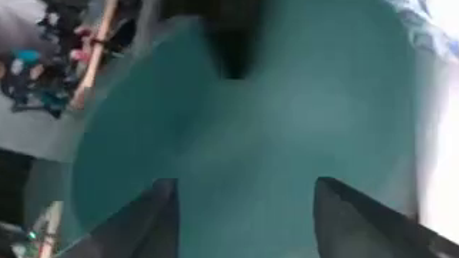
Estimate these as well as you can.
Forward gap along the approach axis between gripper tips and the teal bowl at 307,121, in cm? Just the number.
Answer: 8.4
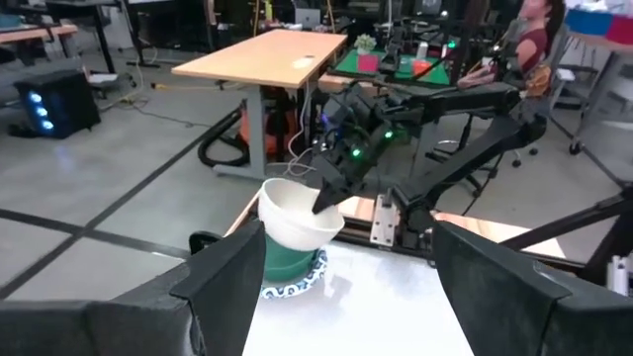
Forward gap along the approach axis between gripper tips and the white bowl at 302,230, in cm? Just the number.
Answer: 30.8
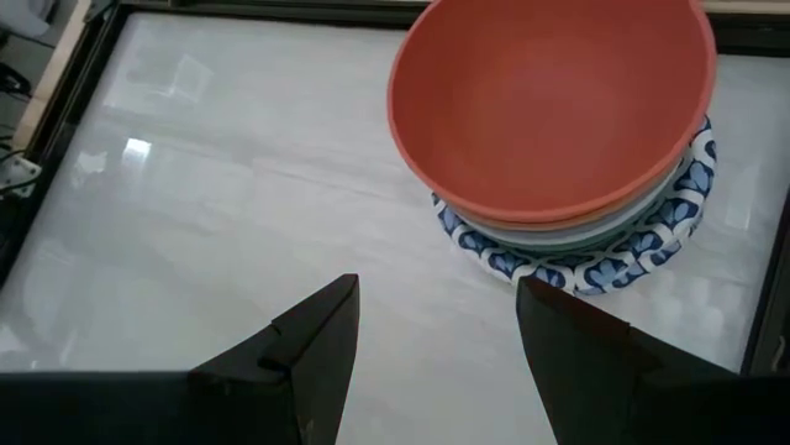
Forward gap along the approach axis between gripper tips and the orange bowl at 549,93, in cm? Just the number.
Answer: 16.4
